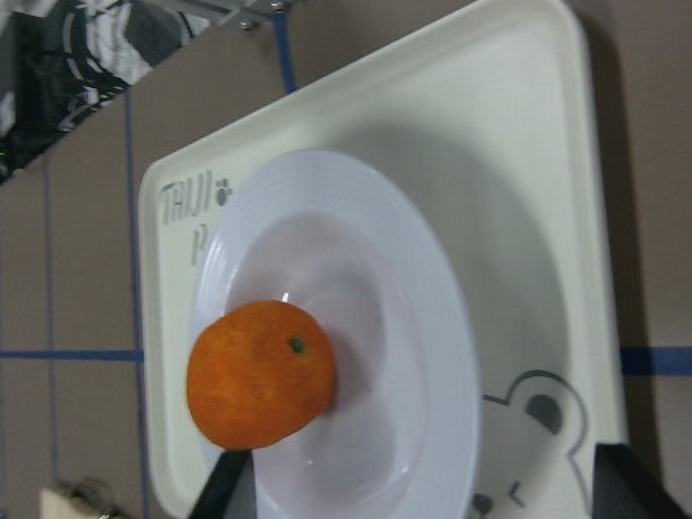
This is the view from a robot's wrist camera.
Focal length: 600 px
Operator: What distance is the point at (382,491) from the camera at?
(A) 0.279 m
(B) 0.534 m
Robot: A
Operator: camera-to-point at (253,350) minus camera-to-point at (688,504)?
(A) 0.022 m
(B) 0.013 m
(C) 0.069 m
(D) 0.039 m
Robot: C
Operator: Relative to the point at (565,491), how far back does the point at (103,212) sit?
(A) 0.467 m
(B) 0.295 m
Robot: B
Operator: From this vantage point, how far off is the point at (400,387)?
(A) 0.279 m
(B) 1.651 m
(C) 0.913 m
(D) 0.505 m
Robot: A
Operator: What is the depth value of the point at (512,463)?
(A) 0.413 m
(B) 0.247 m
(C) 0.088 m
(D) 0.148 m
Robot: B
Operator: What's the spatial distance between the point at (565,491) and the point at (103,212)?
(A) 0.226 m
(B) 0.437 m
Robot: B
